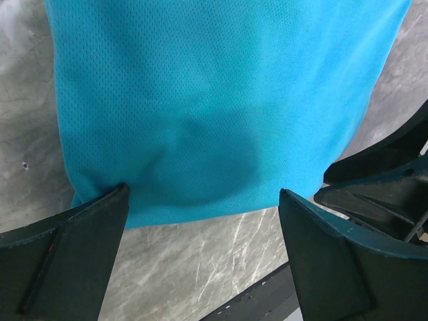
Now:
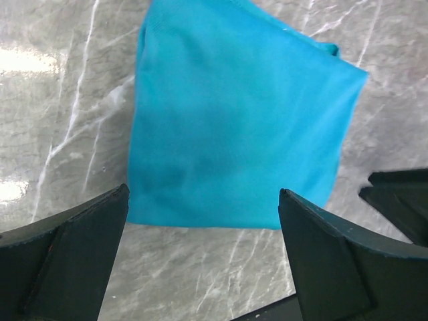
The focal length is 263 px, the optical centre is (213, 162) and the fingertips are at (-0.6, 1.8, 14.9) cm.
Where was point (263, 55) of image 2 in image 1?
out of view
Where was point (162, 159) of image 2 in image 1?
[127, 140]
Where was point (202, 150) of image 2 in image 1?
[191, 114]
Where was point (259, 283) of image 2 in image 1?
[266, 253]
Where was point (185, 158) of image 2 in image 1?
[165, 132]
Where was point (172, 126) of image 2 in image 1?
[136, 83]
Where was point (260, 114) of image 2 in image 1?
[279, 44]
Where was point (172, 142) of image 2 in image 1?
[140, 111]
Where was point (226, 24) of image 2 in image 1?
out of view
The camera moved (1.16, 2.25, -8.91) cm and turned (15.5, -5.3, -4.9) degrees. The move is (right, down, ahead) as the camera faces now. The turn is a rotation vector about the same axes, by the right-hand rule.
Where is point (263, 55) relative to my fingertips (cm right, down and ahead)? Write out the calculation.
In image 1: out of view, so can't triangulate
Depth by eye ≈ 23.4 cm
Right of the camera = (x - centre x) · depth / focal length = (263 - 213) · 23.4 / 263 = 4.4 cm
Down from the camera = (y - centre y) · depth / focal length = (55 - 162) · 23.4 / 263 = -9.5 cm
Offset = (right, down, depth) - fingertips = (4.4, -9.5, 23.4) - (-0.6, 1.8, 14.9) = (5.0, -11.3, 8.5) cm
If I closed now, would that point be between the fingertips? no
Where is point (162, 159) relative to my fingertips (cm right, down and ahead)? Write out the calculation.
In image 1: (127, 140)
Lens distortion: small
Corrected for the turn = (127, 140) rotated by (-15.5, 5.3, 4.9) degrees = (152, 205)
Disparity in y = 205 - 159 = 46 px
Pixels from centre = 205 - 162 = 43 px
Depth = (focal length · move down - pixels from centre · move ahead) / disparity = (263 · 2.25 - 43 · (-8.91)) / 46 = (591.75 - (-383.13)) / 46 = 974.88 / 46 = 21.2 cm
Right of the camera = (x - centre x) · depth / focal length = (162 - 213) · 21.2 / 263 = -4.1 cm
Down from the camera = (y - centre y) · depth / focal length = (159 - 162) · 21.2 / 263 = -0.2 cm
Offset = (right, down, depth) - fingertips = (-4.1, -0.2, 21.2) - (-0.6, 1.8, 14.9) = (-3.5, -2.0, 6.3) cm
If I closed now, would that point be between the fingertips? no
